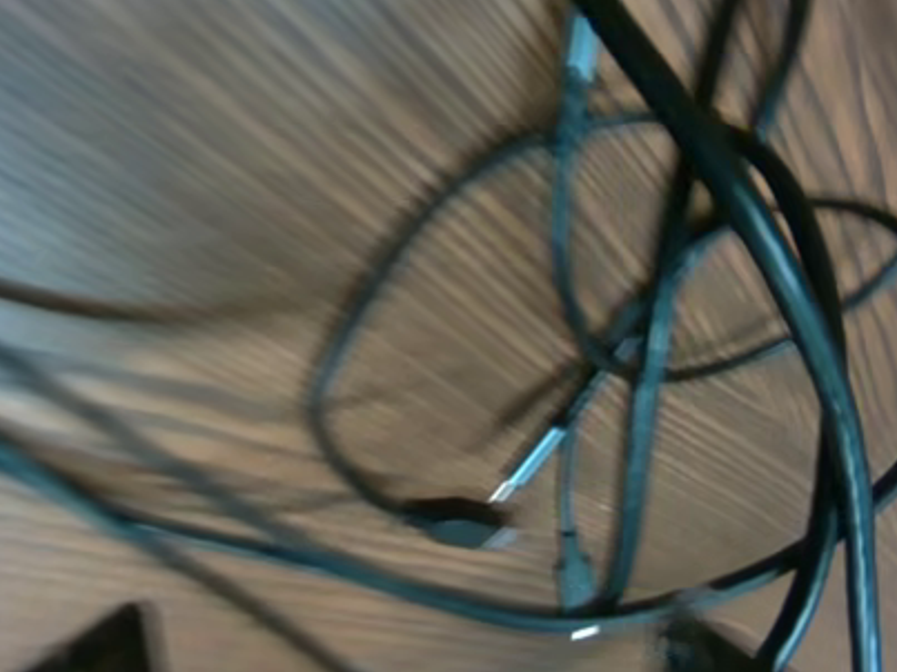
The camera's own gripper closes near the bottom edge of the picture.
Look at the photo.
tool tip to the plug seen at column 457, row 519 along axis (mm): 130
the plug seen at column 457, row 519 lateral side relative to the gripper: right
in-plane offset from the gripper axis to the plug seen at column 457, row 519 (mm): 16 right; 78 down
